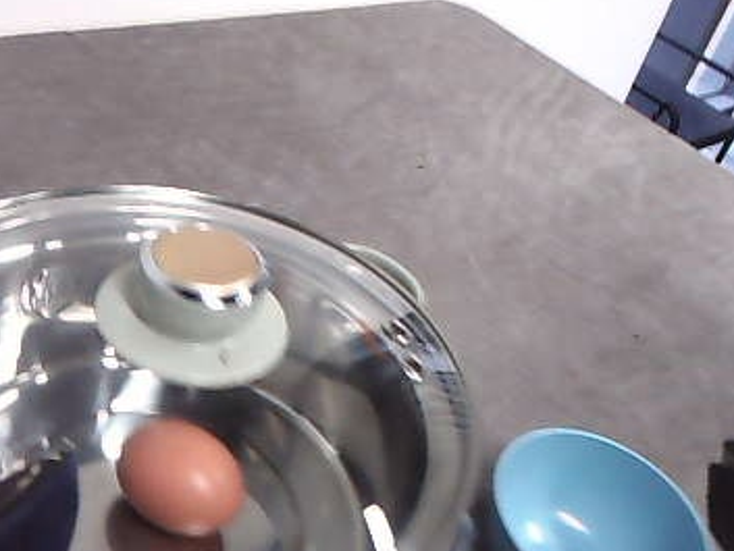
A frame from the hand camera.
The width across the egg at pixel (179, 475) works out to 5.8cm.
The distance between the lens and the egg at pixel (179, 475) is 40.3cm.
